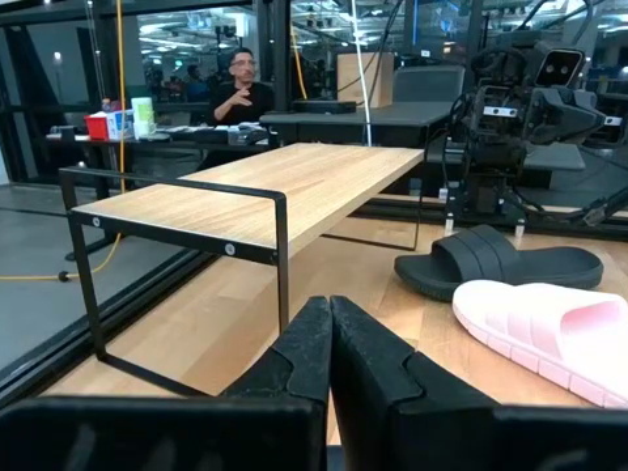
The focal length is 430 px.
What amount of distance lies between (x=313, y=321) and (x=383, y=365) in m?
0.022

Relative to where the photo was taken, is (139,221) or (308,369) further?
(139,221)

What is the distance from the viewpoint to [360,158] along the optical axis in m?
0.528

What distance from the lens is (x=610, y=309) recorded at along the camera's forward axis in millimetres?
374

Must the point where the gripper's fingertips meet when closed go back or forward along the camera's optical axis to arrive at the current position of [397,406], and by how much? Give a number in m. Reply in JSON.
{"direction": "back", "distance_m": 0.052}

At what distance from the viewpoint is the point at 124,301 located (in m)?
0.435

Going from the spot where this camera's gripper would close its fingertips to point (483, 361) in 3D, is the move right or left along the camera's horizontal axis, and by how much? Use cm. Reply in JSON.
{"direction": "right", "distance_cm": 14.8}

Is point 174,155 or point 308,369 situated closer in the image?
point 308,369

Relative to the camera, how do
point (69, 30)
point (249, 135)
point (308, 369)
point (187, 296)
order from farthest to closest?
point (69, 30)
point (249, 135)
point (187, 296)
point (308, 369)

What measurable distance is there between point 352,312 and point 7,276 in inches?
110.72

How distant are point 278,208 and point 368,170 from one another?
0.799ft

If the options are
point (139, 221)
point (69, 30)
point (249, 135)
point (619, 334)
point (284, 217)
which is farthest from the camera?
point (69, 30)

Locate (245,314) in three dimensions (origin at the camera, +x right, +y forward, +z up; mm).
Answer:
(-75, 459, -86)

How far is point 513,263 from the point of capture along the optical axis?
48.0cm

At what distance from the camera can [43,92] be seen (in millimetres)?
3359

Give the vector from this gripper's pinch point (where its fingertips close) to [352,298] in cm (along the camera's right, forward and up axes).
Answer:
(4.1, 38.5, -5.3)

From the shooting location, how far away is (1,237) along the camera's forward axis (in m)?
2.834

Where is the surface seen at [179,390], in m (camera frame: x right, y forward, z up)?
(-0.111, 0.342, -0.128)

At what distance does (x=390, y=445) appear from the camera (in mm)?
60

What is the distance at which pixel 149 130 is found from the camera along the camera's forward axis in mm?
2066

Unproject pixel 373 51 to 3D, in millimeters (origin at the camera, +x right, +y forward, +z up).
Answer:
(164, 1193, 511)

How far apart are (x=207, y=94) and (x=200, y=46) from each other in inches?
13.58

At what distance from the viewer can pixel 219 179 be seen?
0.412 meters

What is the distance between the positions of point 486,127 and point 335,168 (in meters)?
0.202

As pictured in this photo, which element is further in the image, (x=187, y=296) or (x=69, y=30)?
(x=69, y=30)

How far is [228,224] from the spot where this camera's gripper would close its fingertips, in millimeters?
190
